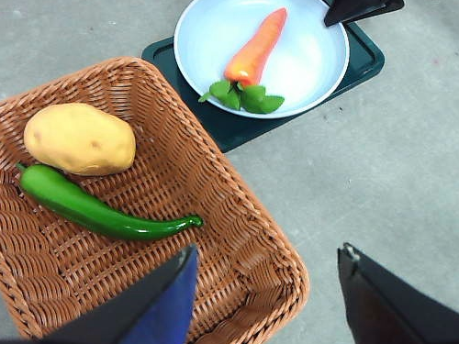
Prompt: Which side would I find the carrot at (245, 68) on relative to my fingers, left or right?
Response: The answer is left.

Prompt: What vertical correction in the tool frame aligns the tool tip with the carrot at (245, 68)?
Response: Just 23 millimetres up.

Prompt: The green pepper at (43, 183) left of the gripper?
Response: yes

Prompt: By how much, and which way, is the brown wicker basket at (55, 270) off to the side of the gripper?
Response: It's 178 millimetres to the left.

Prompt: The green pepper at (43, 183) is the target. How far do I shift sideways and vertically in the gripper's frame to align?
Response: It's 193 millimetres to the left and 61 millimetres down.

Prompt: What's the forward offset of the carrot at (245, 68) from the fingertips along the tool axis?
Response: That'd be 334 millimetres.

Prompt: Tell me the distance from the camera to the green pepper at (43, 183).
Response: 359 millimetres from the camera.

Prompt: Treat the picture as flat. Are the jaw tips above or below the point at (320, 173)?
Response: In the picture, the jaw tips are below the point at (320, 173).

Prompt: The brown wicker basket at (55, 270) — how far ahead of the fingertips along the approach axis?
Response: 183 millimetres in the pointing direction.

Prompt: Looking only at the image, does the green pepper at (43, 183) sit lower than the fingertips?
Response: No.

